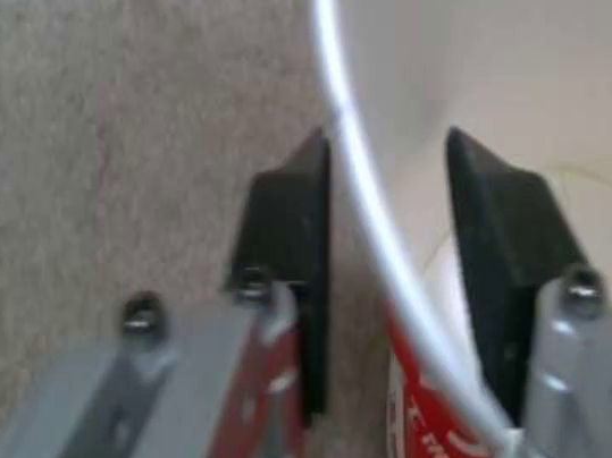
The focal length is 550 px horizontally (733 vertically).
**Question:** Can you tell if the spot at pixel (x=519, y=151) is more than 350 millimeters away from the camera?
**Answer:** no

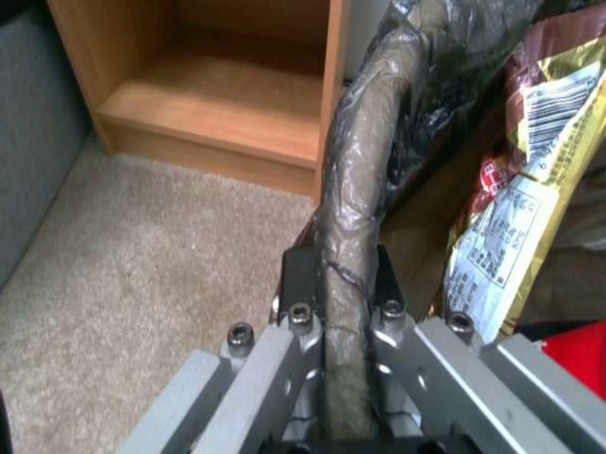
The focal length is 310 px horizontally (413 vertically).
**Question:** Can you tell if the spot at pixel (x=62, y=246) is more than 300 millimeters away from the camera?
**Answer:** yes

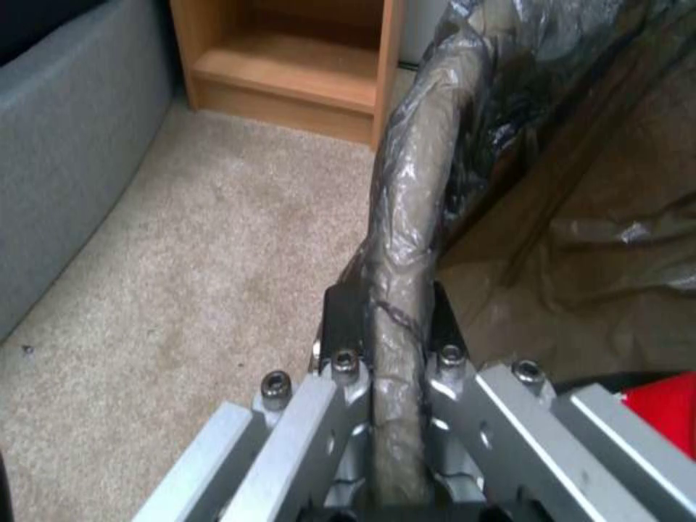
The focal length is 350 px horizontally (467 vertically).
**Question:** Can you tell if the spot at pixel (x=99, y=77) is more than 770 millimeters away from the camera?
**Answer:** no

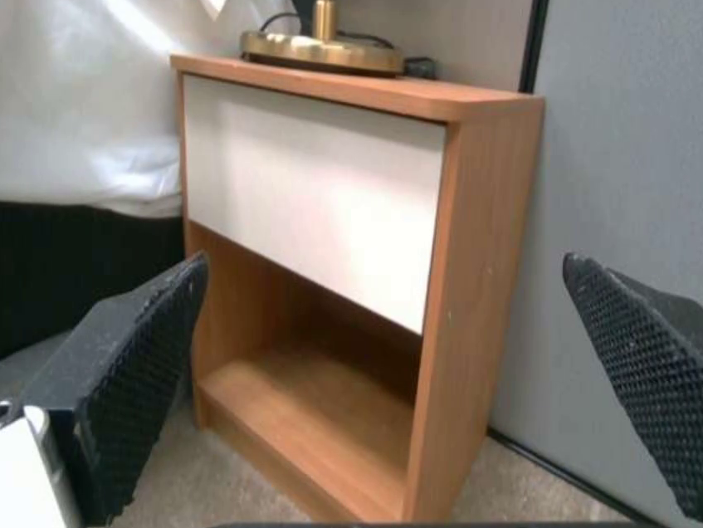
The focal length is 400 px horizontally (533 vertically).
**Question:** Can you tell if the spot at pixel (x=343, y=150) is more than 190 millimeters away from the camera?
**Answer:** yes

